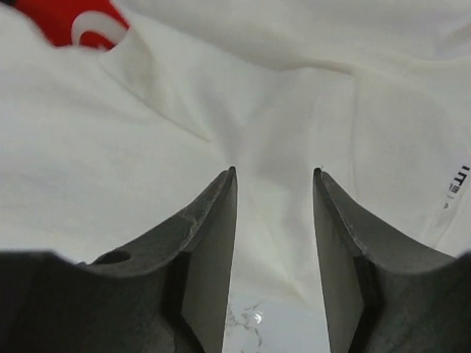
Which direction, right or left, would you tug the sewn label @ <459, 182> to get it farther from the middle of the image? right
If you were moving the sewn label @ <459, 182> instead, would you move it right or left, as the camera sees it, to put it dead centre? left
